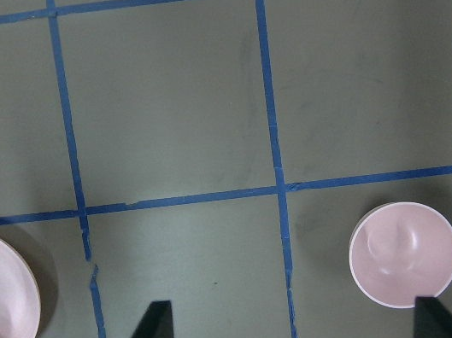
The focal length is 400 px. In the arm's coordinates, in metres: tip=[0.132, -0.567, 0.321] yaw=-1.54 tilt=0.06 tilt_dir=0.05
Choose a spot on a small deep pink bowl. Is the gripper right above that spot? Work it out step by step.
Small deep pink bowl: at (402, 247)
Going straight down, the gripper lands at: (274, 202)
Gap right in the image ~ 0.153 m
Gap up in the image ~ -0.057 m
Image right, in the arm's axes = (cos(yaw), sin(yaw)) = (cos(-1.54), sin(-1.54)) = (0.031, -1.000)
Image up, in the arm's axes = (-sin(yaw), cos(yaw)) = (1.000, 0.031)
Move = gap right * image right + gap up * image up = 0.153 * (0.031, -1.000) + (-0.057) * (1.000, 0.031) = (-0.052, -0.155) m
Goal = tip + move = (0.132, -0.567) + (-0.052, -0.155) = (0.080, -0.722) m
Distance to move = sqrt((-0.052)**2 + (-0.155)**2) = 0.163 m
Lined up (within 0.02 m)? 0.163 >= 0.02, so no
